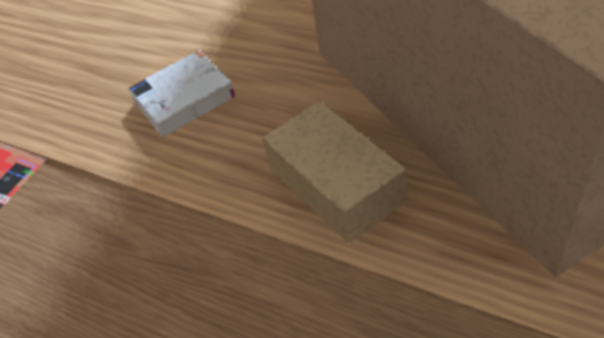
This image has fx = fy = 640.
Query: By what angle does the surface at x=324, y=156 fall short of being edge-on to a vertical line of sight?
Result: 90 degrees
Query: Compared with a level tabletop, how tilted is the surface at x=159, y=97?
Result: 0 degrees
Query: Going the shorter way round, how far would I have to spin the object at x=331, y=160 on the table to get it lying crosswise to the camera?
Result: 53 degrees
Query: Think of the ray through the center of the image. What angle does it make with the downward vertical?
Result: 41 degrees
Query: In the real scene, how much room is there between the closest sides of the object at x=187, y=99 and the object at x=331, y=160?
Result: 6.6cm
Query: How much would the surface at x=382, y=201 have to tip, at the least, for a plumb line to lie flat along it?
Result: 0 degrees
